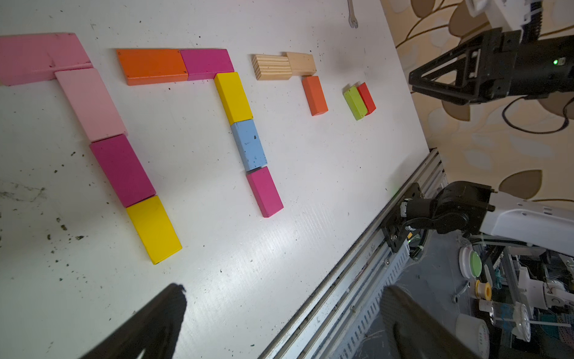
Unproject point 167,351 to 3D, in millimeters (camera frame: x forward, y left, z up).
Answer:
(81, 48, -65)

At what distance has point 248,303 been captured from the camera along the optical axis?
0.831 ft

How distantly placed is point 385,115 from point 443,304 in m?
0.47

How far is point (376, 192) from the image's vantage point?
437 millimetres

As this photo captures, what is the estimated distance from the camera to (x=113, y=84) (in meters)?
0.20

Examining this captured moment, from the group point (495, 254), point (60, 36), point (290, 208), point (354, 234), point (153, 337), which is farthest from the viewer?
point (495, 254)

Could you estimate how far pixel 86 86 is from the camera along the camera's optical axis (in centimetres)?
18.1

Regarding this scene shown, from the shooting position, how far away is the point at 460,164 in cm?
63.3

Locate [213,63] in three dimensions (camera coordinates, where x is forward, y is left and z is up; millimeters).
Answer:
(252, 92, 136)

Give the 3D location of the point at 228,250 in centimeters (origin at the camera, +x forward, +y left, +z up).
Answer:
(24.8, 7.2, -8.1)

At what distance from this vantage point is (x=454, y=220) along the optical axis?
0.37m

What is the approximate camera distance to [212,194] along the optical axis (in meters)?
0.24

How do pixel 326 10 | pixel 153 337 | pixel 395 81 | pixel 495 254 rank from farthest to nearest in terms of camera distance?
pixel 495 254
pixel 395 81
pixel 326 10
pixel 153 337

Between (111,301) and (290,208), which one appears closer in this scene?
(111,301)

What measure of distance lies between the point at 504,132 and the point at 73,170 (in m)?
0.85

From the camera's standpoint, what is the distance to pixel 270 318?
267 millimetres

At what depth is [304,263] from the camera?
309 millimetres

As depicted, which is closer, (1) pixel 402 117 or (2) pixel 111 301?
(2) pixel 111 301

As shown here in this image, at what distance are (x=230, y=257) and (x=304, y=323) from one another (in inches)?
5.88

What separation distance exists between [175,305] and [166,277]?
15.1cm

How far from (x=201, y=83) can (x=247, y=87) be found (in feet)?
0.21

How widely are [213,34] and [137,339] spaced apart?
31.4 cm

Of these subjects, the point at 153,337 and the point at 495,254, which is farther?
the point at 495,254
